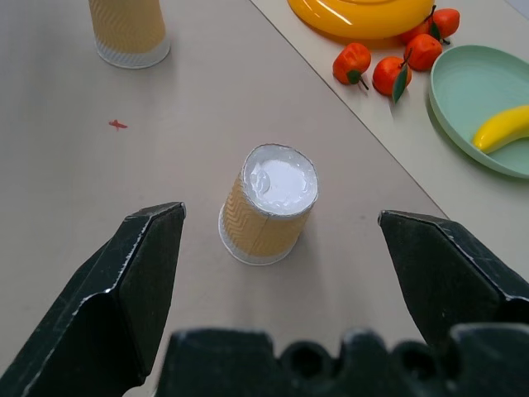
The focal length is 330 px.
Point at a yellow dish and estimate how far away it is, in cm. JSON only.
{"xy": [368, 20], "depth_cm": 37.8}
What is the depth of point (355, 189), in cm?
31.4
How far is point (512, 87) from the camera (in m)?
0.406
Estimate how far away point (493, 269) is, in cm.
6.3
